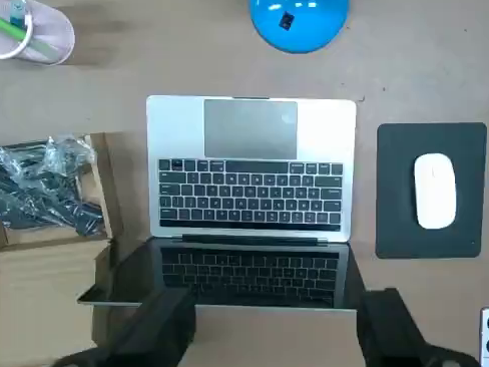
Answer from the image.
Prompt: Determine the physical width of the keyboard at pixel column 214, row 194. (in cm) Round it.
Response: 10 centimeters.

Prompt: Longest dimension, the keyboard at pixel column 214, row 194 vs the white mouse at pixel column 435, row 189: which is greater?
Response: The keyboard.

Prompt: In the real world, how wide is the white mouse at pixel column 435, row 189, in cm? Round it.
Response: 6 centimeters.

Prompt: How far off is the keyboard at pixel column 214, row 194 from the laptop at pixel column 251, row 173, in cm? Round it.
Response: 6 centimeters.

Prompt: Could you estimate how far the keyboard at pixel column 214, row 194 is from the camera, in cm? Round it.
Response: 58 centimeters.

